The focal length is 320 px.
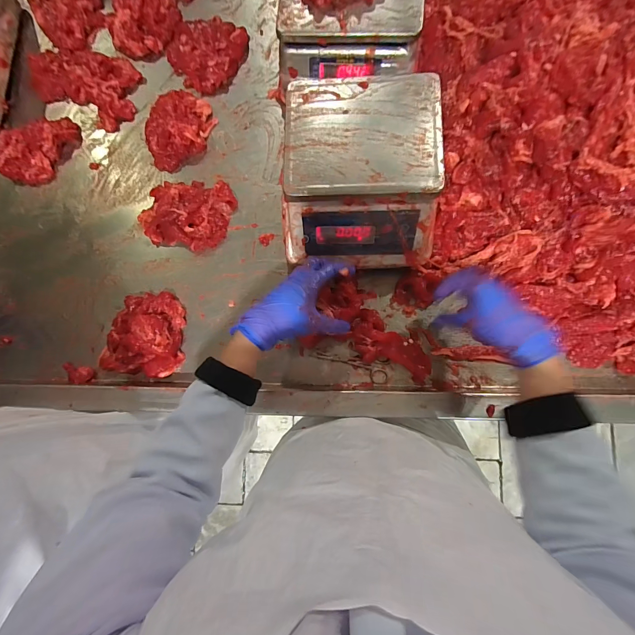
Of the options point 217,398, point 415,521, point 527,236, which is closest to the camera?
point 415,521

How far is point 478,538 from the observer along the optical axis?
0.20 metres

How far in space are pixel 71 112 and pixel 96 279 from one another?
351mm

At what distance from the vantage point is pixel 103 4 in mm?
661

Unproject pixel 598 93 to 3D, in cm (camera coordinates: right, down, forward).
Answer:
(36.9, -29.5, 44.5)

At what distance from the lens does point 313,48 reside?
1.746 ft

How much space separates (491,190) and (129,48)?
0.73 meters

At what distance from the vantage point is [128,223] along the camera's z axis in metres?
0.60

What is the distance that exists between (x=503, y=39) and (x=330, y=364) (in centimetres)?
56.8

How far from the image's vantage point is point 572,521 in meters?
0.29

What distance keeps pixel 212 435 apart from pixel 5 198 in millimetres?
677

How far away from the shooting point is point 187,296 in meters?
0.57

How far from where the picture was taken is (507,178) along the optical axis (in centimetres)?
49.5

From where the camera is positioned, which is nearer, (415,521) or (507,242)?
(415,521)

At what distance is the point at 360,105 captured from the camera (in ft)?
1.46

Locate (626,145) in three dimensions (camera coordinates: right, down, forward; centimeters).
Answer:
(41.3, -23.0, 45.2)

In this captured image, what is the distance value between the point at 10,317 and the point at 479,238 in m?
0.83

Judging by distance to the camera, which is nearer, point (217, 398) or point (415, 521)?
point (415, 521)

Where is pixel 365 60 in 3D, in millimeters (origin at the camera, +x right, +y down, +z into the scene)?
(77, -417, 538)

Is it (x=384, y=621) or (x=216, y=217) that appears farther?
(x=216, y=217)

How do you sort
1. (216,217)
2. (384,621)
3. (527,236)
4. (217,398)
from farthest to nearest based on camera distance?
(216,217) > (527,236) > (217,398) > (384,621)

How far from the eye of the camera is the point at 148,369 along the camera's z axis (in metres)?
0.54

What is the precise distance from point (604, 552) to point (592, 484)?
0.05m
